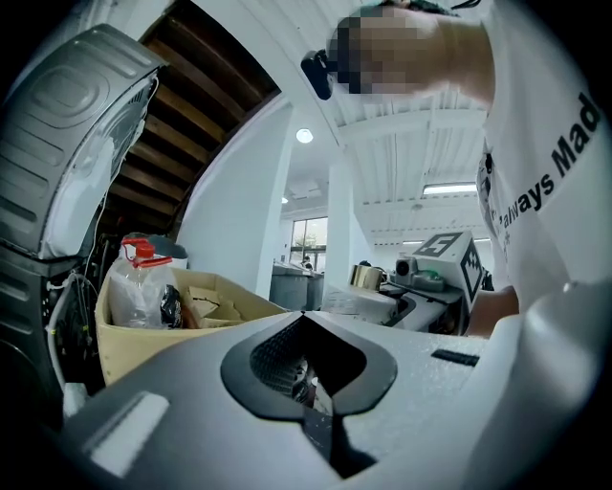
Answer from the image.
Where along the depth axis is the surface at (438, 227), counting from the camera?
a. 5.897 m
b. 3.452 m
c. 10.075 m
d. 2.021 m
b
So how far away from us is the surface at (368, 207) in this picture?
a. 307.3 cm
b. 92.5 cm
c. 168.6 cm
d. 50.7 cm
a
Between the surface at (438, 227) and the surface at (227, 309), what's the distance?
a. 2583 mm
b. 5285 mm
b
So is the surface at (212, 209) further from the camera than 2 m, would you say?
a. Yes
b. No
b
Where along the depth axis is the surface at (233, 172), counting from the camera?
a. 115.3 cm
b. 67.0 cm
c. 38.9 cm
a
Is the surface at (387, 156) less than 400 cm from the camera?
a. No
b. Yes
b
